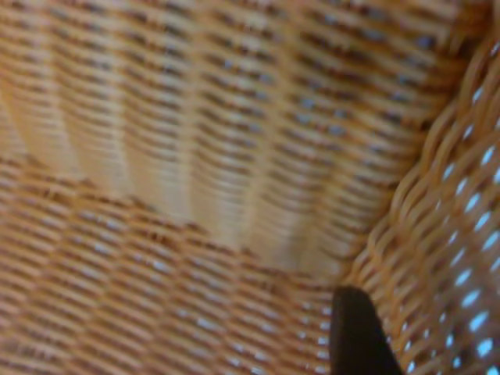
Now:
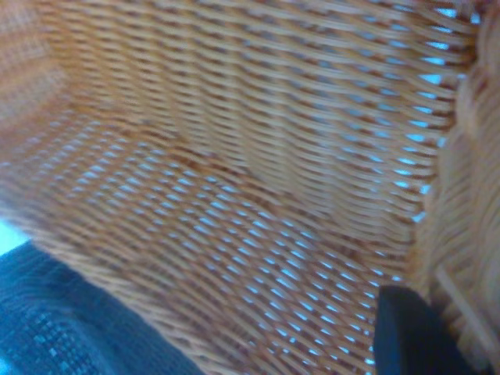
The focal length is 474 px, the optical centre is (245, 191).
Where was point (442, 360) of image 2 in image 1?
on the gripper
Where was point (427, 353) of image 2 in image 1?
on the gripper
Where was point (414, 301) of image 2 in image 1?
on the gripper
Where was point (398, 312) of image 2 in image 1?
on the gripper
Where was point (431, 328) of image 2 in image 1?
on the gripper
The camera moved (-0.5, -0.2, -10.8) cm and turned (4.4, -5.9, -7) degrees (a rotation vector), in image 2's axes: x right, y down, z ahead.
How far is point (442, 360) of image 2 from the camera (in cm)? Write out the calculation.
Same point in image 1: it moves with the camera, so can't triangulate
Estimated depth ≈ 8.8 cm
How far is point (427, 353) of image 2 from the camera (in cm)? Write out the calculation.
Same point in image 1: it moves with the camera, so can't triangulate
Estimated depth ≈ 9.0 cm
